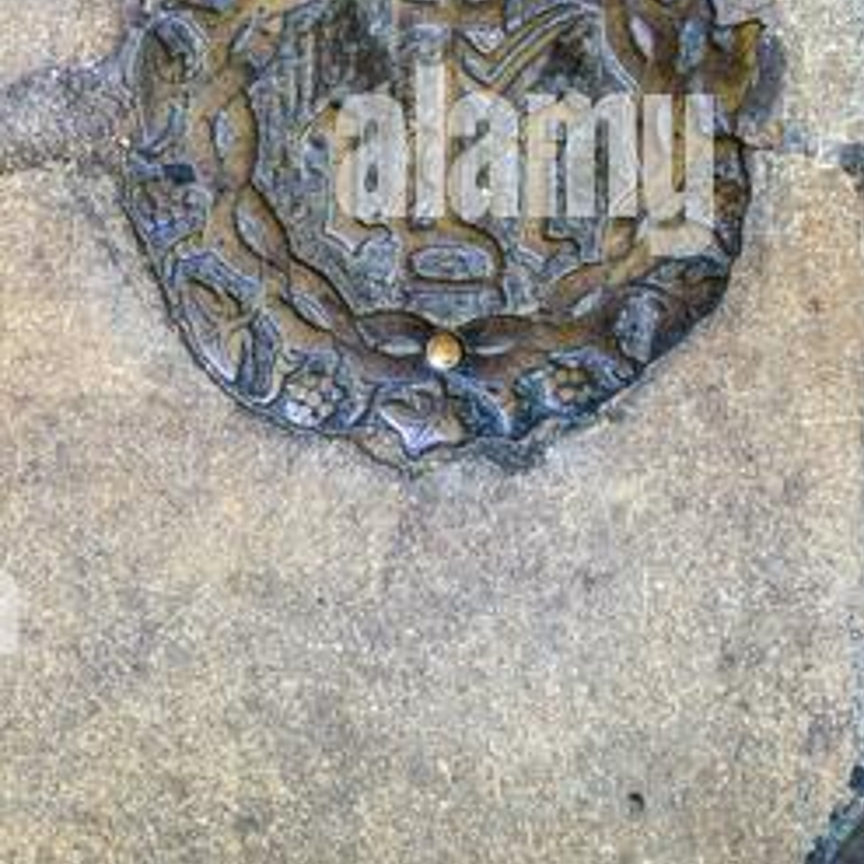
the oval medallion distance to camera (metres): 0.905
